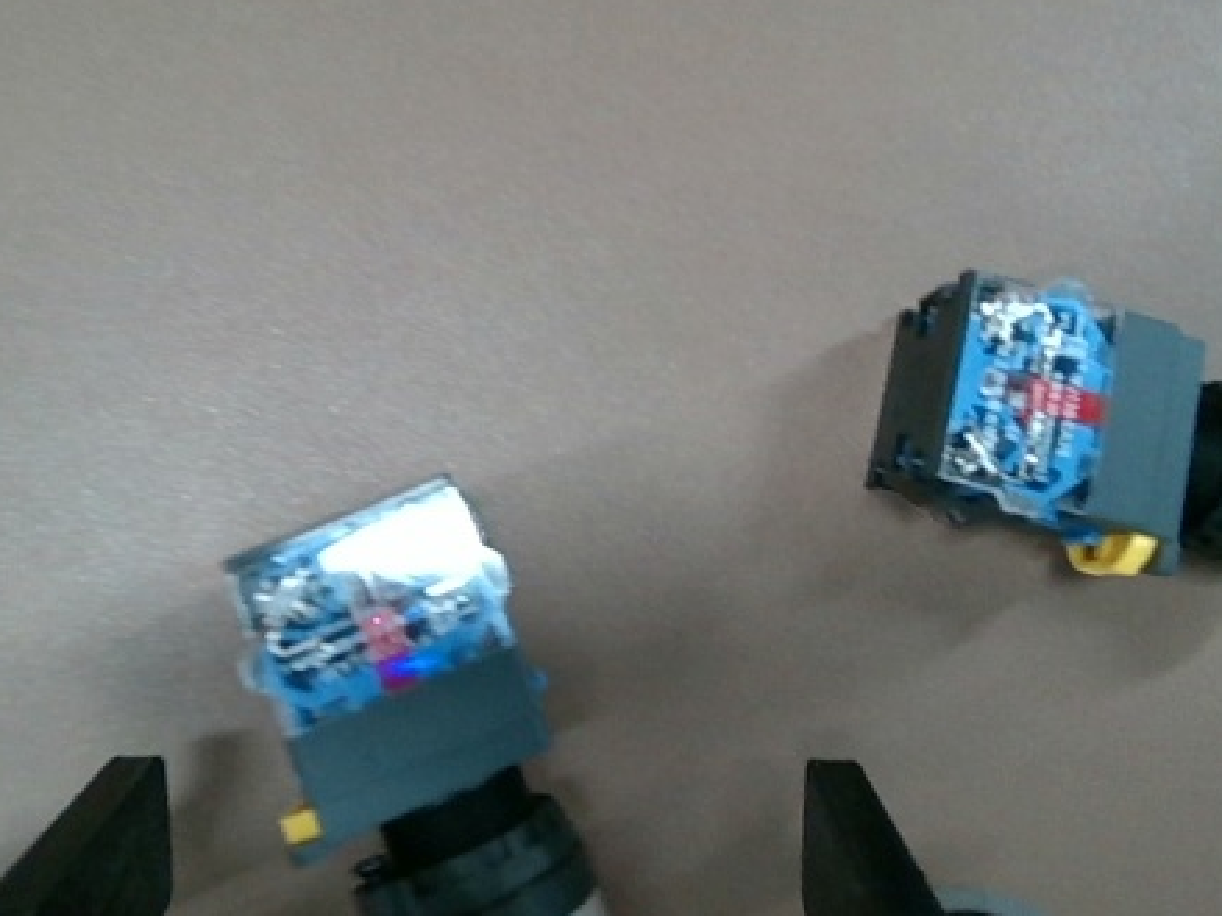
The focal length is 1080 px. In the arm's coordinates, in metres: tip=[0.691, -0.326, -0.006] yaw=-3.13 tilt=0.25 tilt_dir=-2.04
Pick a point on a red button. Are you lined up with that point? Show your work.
Red button: pixel (416, 767)
Where the gripper would land: (489, 784)
Offset right in the picture ≈ -0.011 m
Offset up in the picture ≈ 0.007 m
Picture right, in the arm's axes = (cos(yaw), sin(yaw)) = (cos(-3.13), sin(-3.13)) = (-1.000, -0.012)
Picture up, in the arm's axes = (-sin(yaw), cos(yaw)) = (0.012, -1.000)
Move = offset right × picture right + offset up × picture up = -0.011 × (-1.000, -0.012) + 0.007 × (0.012, -1.000) = (0.011, -0.007) m
Goal = tip + move = (0.691, -0.326) + (0.011, -0.007) = (0.702, -0.333) m
Length of the move = √(0.011² + (-0.007)²) = 0.013 m
Lined up (within 0.02 m)? 0.013 < 0.02, so yes
